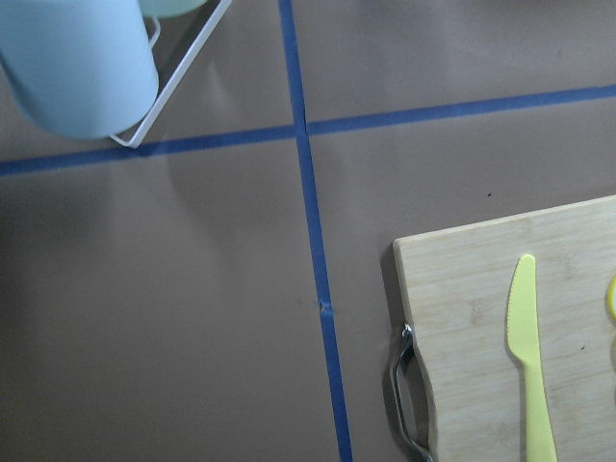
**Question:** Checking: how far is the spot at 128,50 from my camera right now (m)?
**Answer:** 0.206 metres

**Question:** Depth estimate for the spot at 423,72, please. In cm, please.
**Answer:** 33.2 centimetres

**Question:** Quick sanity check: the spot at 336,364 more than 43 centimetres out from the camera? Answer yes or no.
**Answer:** no

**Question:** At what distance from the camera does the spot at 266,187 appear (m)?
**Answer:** 0.327 metres

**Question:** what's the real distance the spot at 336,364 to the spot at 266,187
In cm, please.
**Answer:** 14.1 centimetres

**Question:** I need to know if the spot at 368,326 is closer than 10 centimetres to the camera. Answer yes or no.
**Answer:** no

